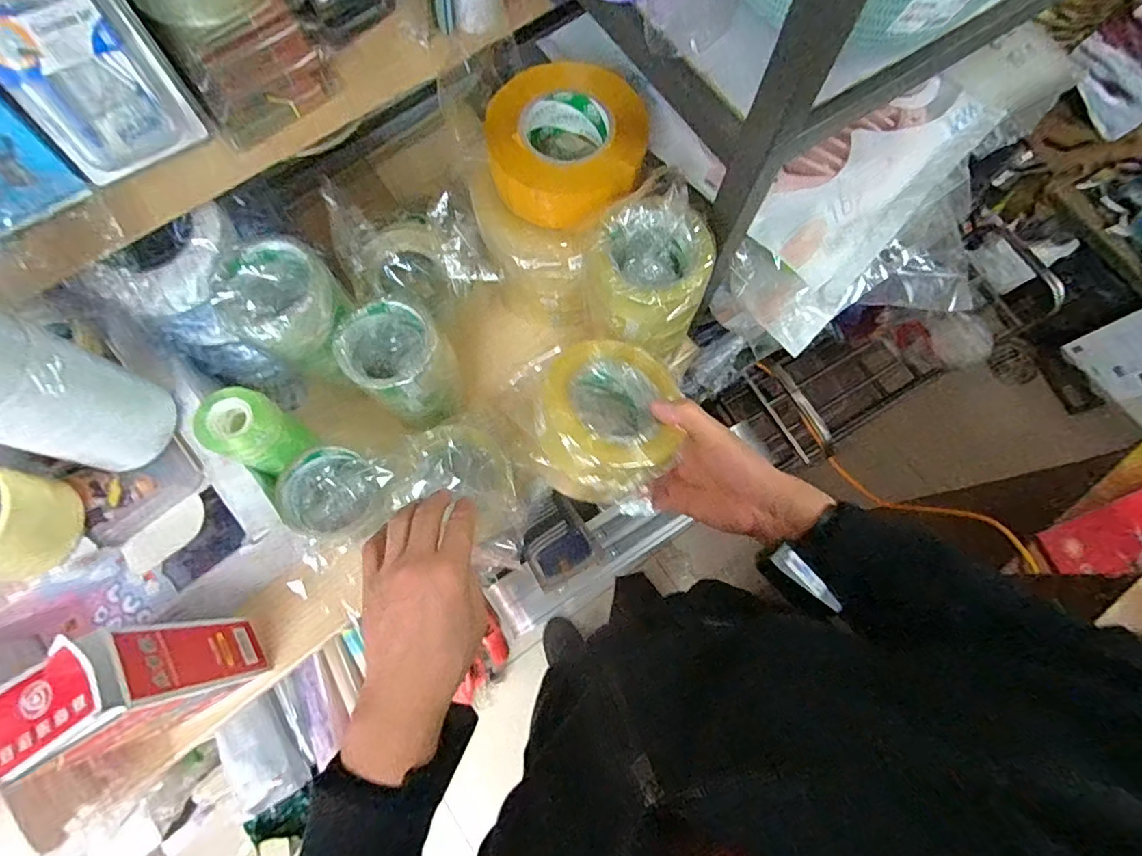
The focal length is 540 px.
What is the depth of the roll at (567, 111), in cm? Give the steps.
Opposite edges: (565, 60), (565, 230)
Actual span ≈ 15.8 cm
Span in the image = 230 - 60 = 170 px
Depth = focal length * actual span / span in the image = 540 * 15.8 / 170 = 50.2 cm
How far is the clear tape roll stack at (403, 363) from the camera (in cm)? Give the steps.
Opposite edges: (349, 313), (458, 408)
Actual span ≈ 14.5 cm
Span in the image = sqrt((458 - 349)^2 + (408 - 313)^2) = 145 px
Depth = focal length * actual span / span in the image = 540 * 14.5 / 145 = 54.0 cm
